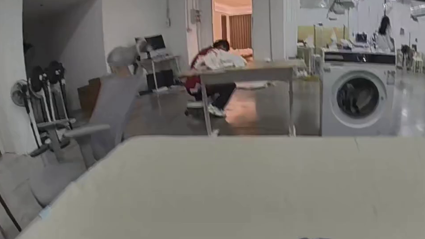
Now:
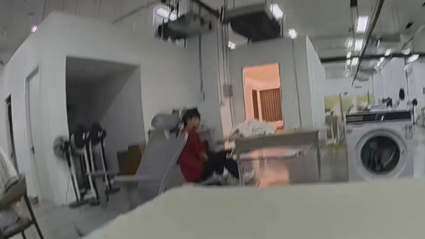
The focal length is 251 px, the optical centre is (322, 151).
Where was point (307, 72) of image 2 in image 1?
[282, 0]
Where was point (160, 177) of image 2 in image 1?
[120, 118]
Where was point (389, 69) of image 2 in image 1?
[367, 5]
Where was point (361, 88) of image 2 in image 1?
[336, 20]
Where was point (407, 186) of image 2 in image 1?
[397, 151]
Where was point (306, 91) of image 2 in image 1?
[279, 20]
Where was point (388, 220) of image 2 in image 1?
[381, 197]
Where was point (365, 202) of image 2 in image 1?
[351, 168]
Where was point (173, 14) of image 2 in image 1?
out of view
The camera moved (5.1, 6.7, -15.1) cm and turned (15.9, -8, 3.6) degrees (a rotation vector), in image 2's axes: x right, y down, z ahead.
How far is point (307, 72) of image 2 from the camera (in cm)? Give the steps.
Match in image 1: (282, 0)
Lens distortion: too large to triangulate
Depth by eye ≈ 682.5 cm
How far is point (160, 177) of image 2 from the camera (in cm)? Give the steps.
Match in image 1: (120, 118)
Lens distortion: too large to triangulate
Depth by eye ≈ 132.5 cm
